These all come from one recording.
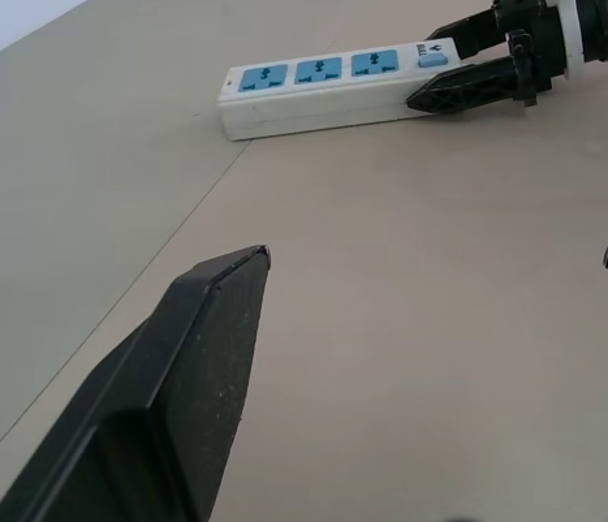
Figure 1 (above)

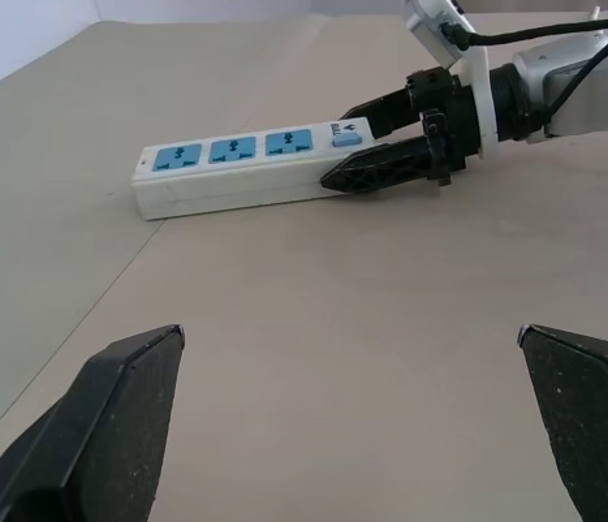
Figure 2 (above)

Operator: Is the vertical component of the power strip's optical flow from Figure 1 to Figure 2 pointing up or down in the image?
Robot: Down.
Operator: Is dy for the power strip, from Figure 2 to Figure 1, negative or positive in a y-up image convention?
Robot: Positive.
